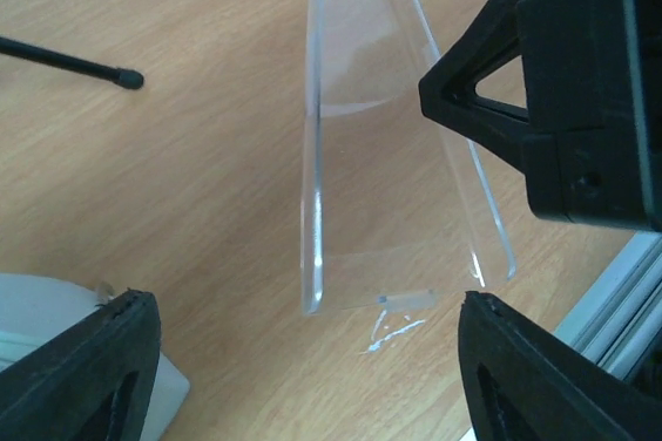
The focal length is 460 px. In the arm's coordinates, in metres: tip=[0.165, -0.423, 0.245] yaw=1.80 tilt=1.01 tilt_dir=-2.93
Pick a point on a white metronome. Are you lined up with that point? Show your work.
White metronome: at (5, 347)
Where the gripper would land if it went straight down: (299, 402)
Error right in the image ≈ -0.115 m
Error up in the image ≈ 0.007 m
Image right, in the arm's axes = (cos(yaw), sin(yaw)) = (cos(1.80), sin(1.80)) = (-0.227, 0.974)
Image up, in the arm's axes = (-sin(yaw), cos(yaw)) = (-0.974, -0.227)
Move = error right × image right + error up × image up = -0.115 × (-0.227, 0.974) + 0.007 × (-0.974, -0.227) = (0.019, -0.114) m
New position = tip + move = (0.165, -0.423) + (0.019, -0.114) = (0.184, -0.537) m
Distance to move = √(0.019² + (-0.114)²) = 0.116 m
Lined up (within 0.02 m)? 0.116 ≥ 0.02, so no
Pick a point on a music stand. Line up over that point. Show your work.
Music stand: at (40, 56)
Where the gripper would land if it went straight down: (299, 402)
Error right in the image ≈ -0.203 m
Error up in the image ≈ 0.225 m
Image right, in the arm's axes = (cos(yaw), sin(yaw)) = (cos(1.80), sin(1.80)) = (-0.227, 0.974)
Image up, in the arm's axes = (-sin(yaw), cos(yaw)) = (-0.974, -0.227)
Move = error right × image right + error up × image up = -0.203 × (-0.227, 0.974) + 0.225 × (-0.974, -0.227) = (-0.173, -0.249) m
New position = tip + move = (0.165, -0.423) + (-0.173, -0.249) = (-0.008, -0.672) m
Distance to move = √((-0.173)² + (-0.249)²) = 0.303 m
Already lined up (within 0.02 m)? 0.303 ≥ 0.02, so no
